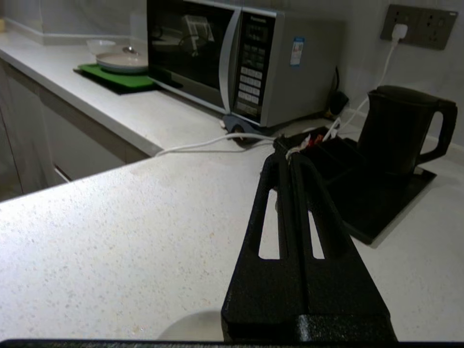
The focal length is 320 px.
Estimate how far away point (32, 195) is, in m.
0.481
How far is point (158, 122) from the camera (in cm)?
81.0
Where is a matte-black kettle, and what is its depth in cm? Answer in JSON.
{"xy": [403, 108], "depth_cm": 60.7}
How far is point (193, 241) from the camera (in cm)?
44.9
